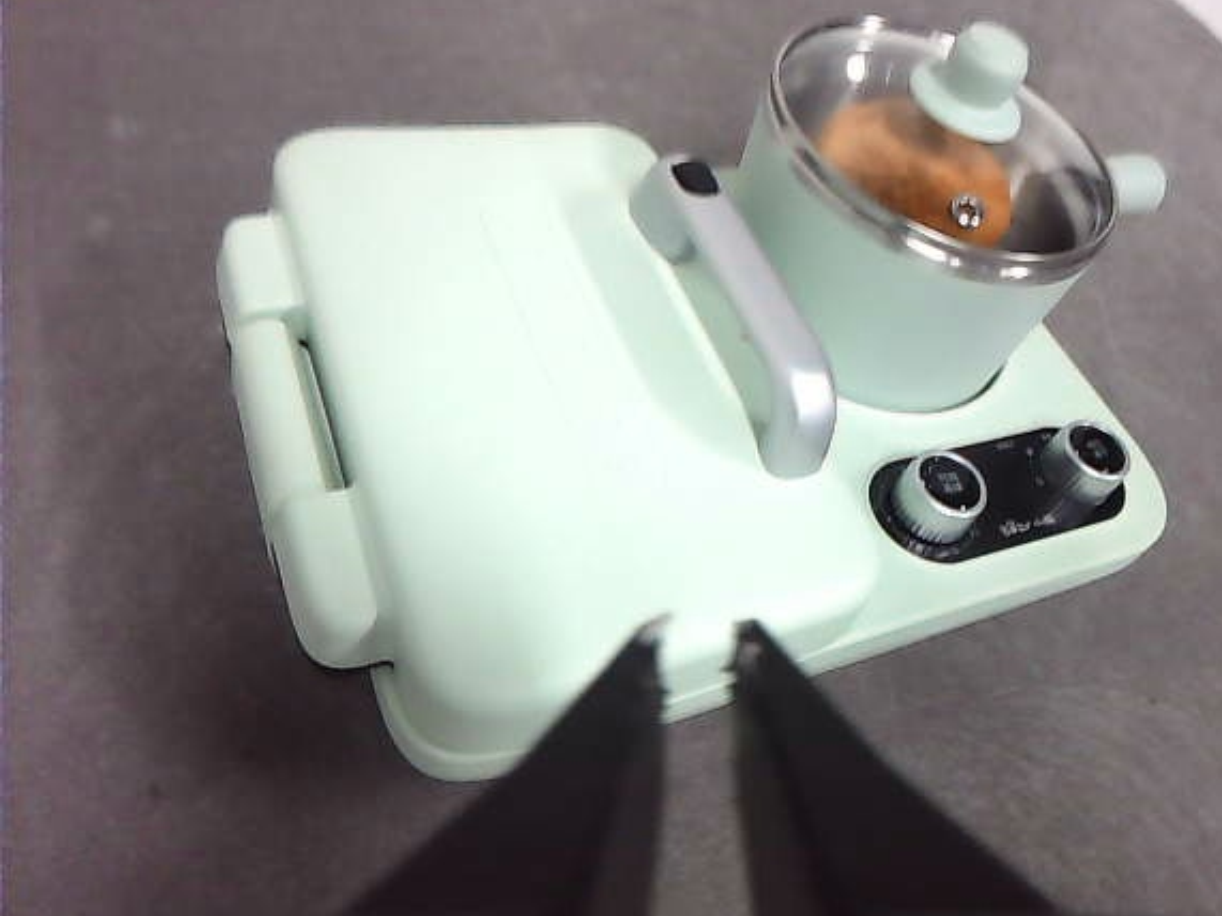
### If the camera pans right, does the knob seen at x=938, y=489 leave the frame later or earlier than whatever is at the centre right now?
later

### Sliding the orange-brown potato straight sideways out of the frame, which way is the longer trip, left or right?
left

### If a printed copy of the photo were rotated by 180 degrees once, where would the lid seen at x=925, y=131 be, left or right?
left

### Rotating the image by a full turn, which half holds the lid, right or left?
right

### A person stands in front of the camera, facing it. Which of their hands, right or left, is farther from the orange-brown potato?
right

